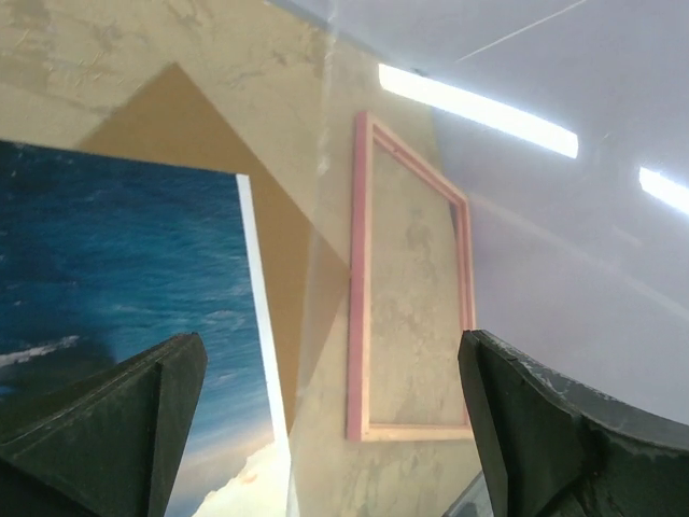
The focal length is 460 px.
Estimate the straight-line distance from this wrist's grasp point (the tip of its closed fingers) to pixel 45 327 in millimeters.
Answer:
253

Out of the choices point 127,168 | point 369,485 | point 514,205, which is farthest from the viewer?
point 514,205

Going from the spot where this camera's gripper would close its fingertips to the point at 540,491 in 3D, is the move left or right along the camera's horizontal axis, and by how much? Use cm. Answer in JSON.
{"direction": "right", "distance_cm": 4.4}

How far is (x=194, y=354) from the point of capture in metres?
0.14

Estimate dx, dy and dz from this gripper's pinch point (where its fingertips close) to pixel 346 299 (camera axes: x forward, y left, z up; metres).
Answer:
(0.422, -0.006, -0.025)

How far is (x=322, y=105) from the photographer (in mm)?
608

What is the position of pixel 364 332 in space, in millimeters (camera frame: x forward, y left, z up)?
(555, -24, -88)

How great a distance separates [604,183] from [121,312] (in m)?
0.73

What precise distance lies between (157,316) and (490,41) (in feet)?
2.48

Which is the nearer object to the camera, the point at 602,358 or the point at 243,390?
the point at 243,390

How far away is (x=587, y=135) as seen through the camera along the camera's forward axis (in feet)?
2.47

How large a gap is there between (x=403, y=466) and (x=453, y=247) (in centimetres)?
40.3

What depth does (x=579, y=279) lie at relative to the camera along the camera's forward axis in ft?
2.52

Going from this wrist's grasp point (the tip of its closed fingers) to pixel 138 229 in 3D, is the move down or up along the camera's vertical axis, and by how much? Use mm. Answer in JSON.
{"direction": "up", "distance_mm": 49}

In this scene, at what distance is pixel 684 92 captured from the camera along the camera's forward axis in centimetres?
66.9

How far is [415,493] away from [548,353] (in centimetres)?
36.2

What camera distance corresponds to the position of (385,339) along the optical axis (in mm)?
624

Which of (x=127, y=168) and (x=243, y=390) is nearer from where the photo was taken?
(x=127, y=168)

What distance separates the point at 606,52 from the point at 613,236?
296 mm

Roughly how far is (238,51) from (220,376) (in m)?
0.34

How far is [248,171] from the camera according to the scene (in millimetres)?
478

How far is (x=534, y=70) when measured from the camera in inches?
31.46

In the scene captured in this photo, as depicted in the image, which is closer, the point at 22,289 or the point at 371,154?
the point at 22,289

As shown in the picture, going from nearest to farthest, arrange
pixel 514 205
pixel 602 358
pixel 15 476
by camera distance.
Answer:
pixel 15 476, pixel 602 358, pixel 514 205

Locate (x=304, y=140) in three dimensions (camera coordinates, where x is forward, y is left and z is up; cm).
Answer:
(56.4, 4.8, 14.3)

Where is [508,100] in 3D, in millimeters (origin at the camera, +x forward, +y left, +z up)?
(830, -298, 286)

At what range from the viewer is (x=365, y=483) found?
538mm
